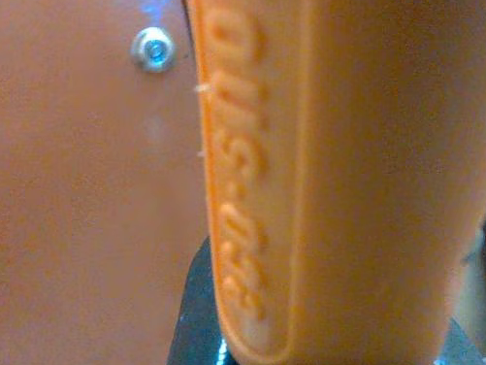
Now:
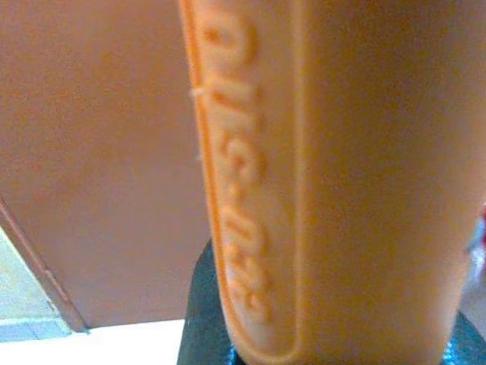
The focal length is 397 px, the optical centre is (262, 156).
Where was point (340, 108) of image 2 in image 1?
moved
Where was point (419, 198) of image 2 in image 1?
moved
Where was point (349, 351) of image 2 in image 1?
moved
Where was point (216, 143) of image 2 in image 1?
moved
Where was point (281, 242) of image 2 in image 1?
moved
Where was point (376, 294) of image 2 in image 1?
moved
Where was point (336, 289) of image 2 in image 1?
moved
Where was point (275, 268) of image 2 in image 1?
moved
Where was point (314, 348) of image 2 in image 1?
moved
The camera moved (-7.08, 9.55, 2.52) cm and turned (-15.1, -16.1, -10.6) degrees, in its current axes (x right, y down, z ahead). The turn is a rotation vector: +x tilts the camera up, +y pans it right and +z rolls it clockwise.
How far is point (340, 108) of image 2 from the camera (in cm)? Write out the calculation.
In image 1: it moved, so can't triangulate
Depth ≈ 5.0 cm
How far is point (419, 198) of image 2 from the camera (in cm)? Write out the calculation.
In image 1: it moved, so can't triangulate
Depth ≈ 5.4 cm
